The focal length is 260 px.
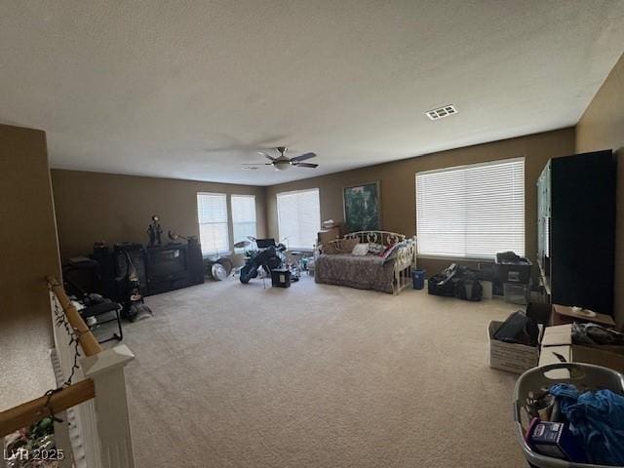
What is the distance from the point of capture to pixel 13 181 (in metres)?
2.66

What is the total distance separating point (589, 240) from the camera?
227cm

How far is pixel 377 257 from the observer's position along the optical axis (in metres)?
5.09

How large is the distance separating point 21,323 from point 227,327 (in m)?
2.06

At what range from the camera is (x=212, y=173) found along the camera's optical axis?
18.9 ft

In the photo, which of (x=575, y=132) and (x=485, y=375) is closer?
(x=485, y=375)

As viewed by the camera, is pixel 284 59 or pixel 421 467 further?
pixel 284 59

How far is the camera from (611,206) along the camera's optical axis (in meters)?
2.18

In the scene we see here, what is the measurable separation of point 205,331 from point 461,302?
12.5 ft

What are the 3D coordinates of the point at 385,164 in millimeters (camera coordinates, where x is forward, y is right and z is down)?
(5656, 1582, -1498)

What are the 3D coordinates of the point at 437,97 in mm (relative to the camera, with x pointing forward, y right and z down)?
(2504, 1192, -1294)

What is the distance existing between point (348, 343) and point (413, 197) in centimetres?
348

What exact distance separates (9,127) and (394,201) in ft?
18.6

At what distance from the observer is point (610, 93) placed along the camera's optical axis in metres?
2.20

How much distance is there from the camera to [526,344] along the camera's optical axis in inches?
92.8

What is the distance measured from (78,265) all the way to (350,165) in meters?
5.19

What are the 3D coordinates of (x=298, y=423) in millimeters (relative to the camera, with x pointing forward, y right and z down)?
(1868, -93, 1346)

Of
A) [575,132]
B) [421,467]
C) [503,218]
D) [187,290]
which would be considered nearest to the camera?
[421,467]

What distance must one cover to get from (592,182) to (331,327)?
9.67 ft

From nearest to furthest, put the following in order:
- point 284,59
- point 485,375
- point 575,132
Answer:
point 284,59 → point 485,375 → point 575,132

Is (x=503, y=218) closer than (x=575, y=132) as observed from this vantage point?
No

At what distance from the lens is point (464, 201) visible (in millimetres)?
4738

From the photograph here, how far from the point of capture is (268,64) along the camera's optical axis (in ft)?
6.12
